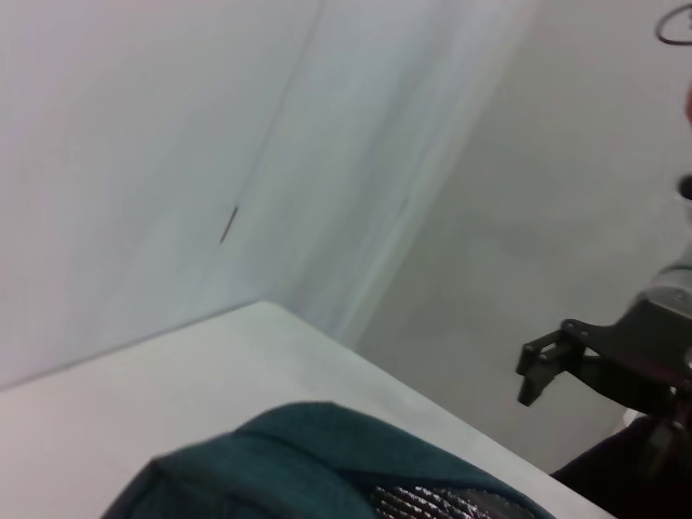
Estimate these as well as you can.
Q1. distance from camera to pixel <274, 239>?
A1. 77.8 centimeters

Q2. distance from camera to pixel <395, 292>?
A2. 166.9 centimeters

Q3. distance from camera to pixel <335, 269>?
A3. 110.6 centimeters

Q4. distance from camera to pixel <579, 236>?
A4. 152.5 centimeters

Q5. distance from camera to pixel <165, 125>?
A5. 47.0 centimeters

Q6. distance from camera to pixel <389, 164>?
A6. 104.3 centimeters

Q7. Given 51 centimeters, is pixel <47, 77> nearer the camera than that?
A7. Yes

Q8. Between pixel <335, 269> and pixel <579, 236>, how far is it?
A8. 70.1 centimeters

